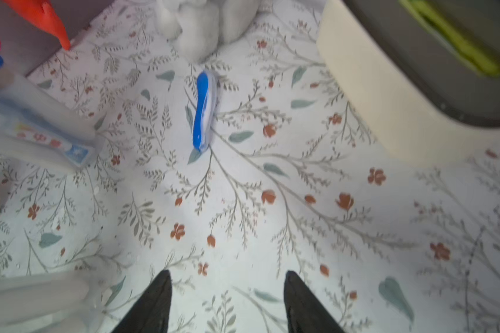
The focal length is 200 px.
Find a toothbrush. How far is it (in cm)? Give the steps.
Location: (207, 78)
Edge pixels: (201, 152), (208, 70)
Size in pixels = √((208 − 201)² + (152 − 70)²) = 82 px
True size ≈ 10.1 cm
Depth = focal length × true size ÷ size in pixels = 200 × 10.1 ÷ 82 = 24.6 cm
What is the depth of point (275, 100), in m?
0.246
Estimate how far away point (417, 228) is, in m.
0.180
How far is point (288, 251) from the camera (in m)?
0.193
